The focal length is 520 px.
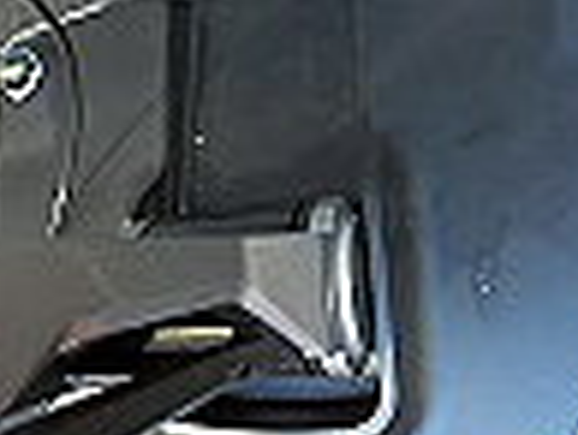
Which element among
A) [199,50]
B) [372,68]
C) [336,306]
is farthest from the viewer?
[199,50]

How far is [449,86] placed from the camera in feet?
1.322

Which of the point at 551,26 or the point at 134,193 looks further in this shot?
the point at 134,193

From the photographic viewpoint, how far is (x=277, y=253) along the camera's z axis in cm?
27.0

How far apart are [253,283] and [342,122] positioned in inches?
9.74

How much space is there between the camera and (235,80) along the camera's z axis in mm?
507

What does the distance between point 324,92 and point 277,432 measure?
0.289 metres

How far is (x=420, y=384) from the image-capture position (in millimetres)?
376

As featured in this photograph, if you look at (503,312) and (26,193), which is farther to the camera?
(26,193)

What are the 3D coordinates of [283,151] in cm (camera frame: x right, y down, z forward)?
(-0.5, -5.9, 47.0)

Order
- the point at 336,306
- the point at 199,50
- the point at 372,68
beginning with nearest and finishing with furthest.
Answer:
1. the point at 336,306
2. the point at 372,68
3. the point at 199,50

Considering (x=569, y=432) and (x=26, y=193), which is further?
(x=26, y=193)

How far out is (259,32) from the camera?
1.680ft

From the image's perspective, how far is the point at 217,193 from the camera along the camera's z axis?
1.586ft

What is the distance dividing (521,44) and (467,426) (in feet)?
0.923

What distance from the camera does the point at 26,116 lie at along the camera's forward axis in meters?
0.545

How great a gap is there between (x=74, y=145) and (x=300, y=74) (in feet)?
0.775

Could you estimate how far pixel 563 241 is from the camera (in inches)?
14.19

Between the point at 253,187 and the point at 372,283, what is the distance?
0.156m

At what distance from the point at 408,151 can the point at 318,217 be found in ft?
0.356

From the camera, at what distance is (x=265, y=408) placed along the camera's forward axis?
413 millimetres

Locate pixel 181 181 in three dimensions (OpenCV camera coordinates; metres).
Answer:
(-0.101, -0.034, 0.492)

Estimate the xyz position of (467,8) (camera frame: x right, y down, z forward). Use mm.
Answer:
(139, -163, 407)
